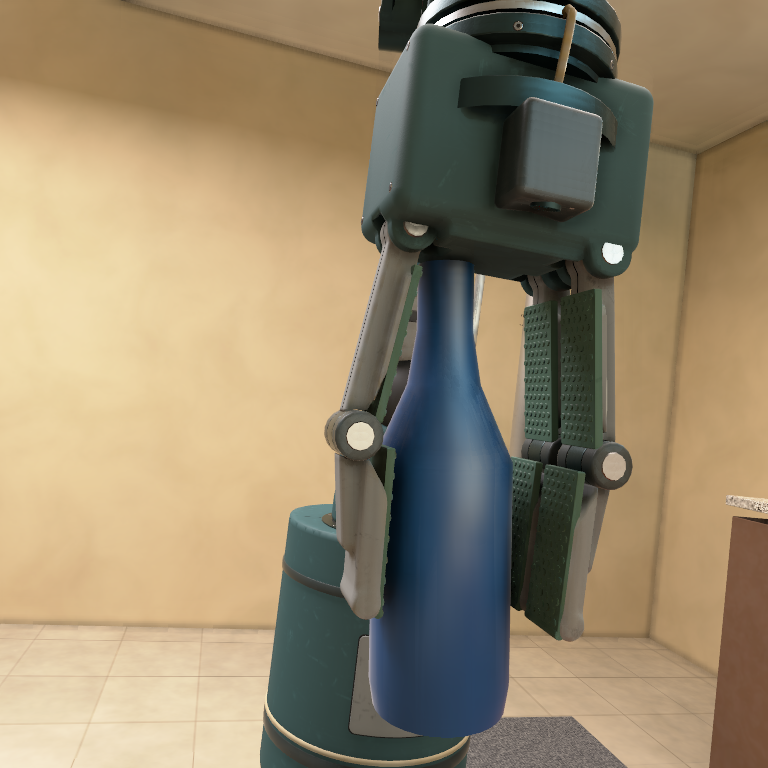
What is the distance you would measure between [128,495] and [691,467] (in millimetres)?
2768

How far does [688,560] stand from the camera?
3130 millimetres

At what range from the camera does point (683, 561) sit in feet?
10.372

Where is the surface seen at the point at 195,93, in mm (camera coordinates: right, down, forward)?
(-847, -1305, 2743)

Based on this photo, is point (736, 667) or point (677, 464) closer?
point (736, 667)

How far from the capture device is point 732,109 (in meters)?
2.948

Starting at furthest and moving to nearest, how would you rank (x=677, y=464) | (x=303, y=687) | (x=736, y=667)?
(x=677, y=464)
(x=736, y=667)
(x=303, y=687)

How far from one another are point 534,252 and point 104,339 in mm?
2705

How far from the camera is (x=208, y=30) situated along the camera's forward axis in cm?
276.1

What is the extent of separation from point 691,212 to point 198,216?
265.7cm

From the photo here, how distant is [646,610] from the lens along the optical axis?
332.5cm

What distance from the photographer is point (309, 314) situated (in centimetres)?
286.6

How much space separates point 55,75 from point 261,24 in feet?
2.976

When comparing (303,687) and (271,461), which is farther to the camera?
(271,461)

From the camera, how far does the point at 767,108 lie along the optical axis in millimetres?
2904

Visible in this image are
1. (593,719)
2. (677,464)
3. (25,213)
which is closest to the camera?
(593,719)

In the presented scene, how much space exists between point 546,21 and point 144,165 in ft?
9.249

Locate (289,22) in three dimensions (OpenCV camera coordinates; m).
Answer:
(-0.415, -1.586, 2.680)

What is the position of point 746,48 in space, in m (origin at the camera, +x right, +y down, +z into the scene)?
(1.479, -1.369, 2.492)

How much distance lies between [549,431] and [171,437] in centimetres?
263.1

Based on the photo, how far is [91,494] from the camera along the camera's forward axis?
2.614m

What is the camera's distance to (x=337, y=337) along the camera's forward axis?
2.899m

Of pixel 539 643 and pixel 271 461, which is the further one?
pixel 539 643
